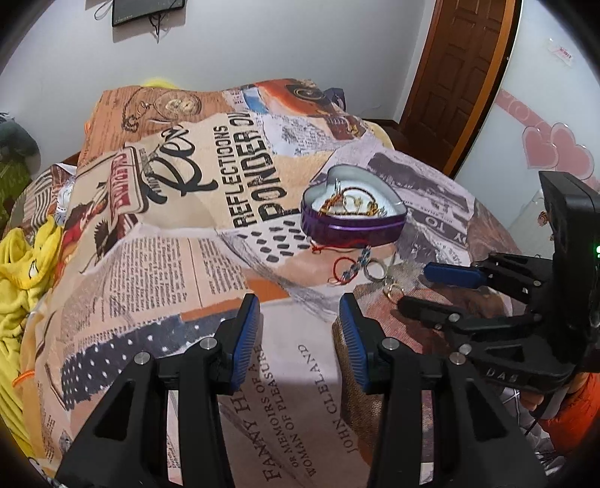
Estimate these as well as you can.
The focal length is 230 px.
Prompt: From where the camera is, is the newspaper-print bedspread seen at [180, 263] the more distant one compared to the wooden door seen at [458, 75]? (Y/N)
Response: N

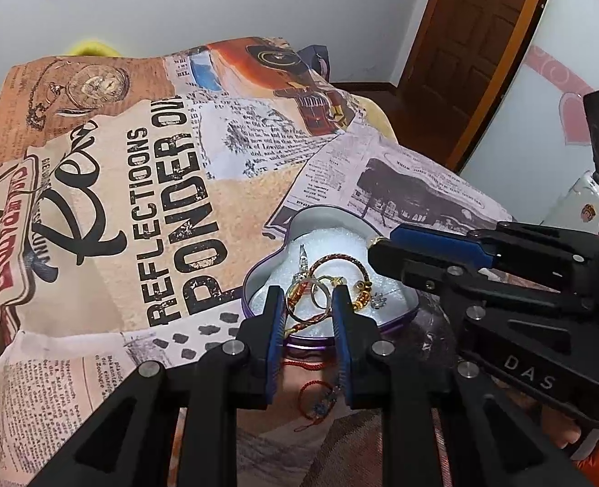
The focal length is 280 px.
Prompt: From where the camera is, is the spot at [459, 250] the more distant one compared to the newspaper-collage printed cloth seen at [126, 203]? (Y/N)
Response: N

